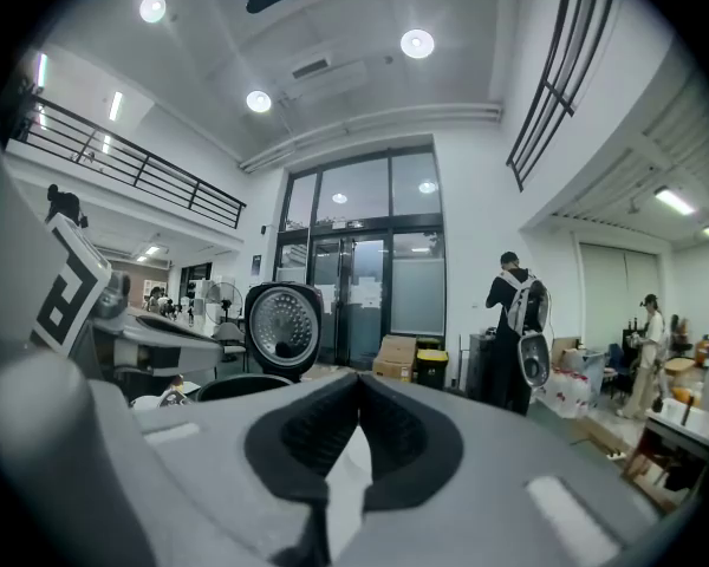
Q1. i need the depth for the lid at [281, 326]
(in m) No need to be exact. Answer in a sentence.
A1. The estimated depth of the lid at [281, 326] from the camera is 0.5 m.

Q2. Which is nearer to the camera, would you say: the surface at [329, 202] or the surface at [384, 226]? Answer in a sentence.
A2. Looking at the surface at [329, 202] and the surface at [384, 226], the camera sits closer to the surface at [384, 226].

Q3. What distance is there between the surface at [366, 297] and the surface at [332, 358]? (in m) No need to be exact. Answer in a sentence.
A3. Measured point to point, the surface at [366, 297] and the surface at [332, 358] are 1.3 m apart.

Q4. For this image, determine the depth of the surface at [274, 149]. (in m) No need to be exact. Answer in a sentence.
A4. The depth of the surface at [274, 149] is 3.5 m.

